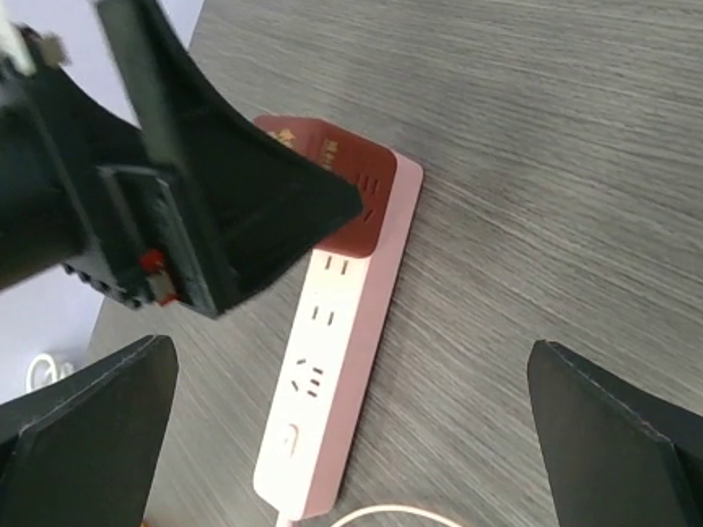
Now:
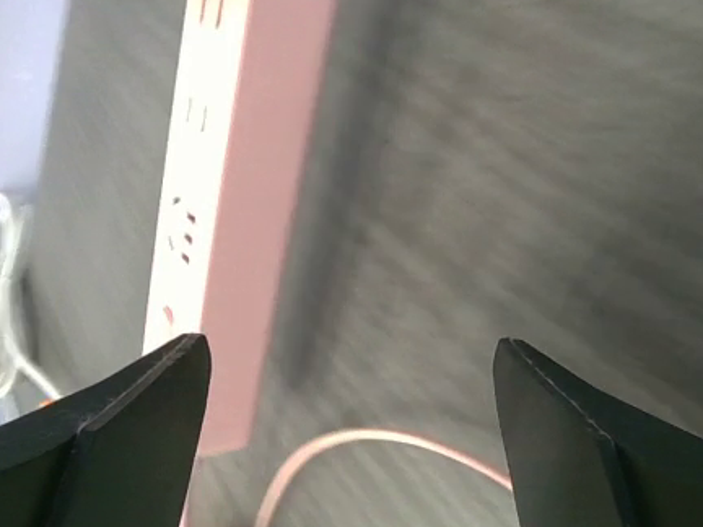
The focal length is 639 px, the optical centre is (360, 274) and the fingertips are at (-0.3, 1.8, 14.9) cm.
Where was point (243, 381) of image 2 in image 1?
[336, 466]
